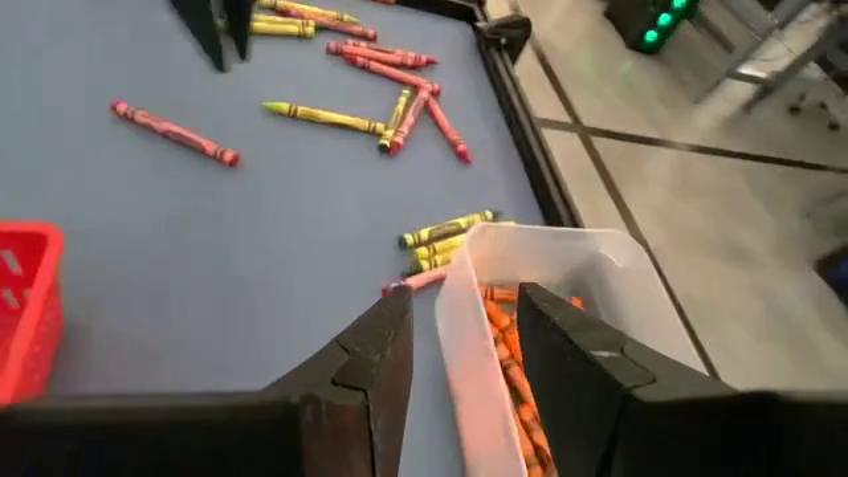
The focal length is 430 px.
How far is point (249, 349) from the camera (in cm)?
22.0
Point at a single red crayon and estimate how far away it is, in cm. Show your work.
Position in the image: (172, 133)
Opposite edges: (112, 104), (239, 162)
Apparent size = √((239 − 112)² + (162 − 104)²) = 140 px
Physical size ≈ 8.6 cm
Distance from the camera = focal length × physical size / apparent size = 430 × 8.6 / 140 = 26.4 cm
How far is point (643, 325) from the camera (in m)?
0.26
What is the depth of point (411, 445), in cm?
21.9
